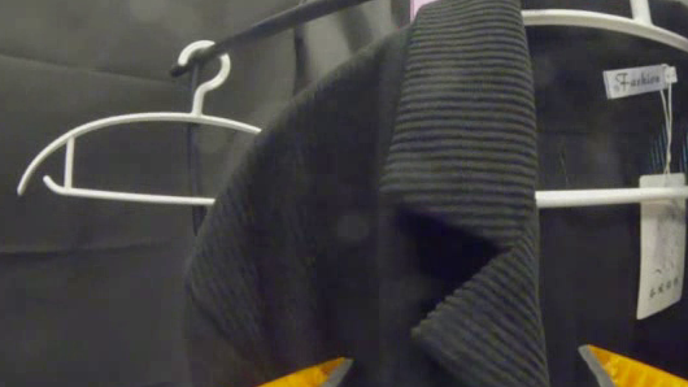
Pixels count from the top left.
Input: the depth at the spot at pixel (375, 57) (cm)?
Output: about 15.1 cm
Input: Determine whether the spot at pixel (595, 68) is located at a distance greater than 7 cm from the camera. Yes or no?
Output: yes
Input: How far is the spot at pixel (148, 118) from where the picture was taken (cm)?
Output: about 44.3 cm
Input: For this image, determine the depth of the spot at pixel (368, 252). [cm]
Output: about 14.6 cm
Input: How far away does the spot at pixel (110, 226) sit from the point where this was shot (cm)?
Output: about 88.5 cm
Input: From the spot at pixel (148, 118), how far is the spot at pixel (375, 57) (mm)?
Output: about 382 mm
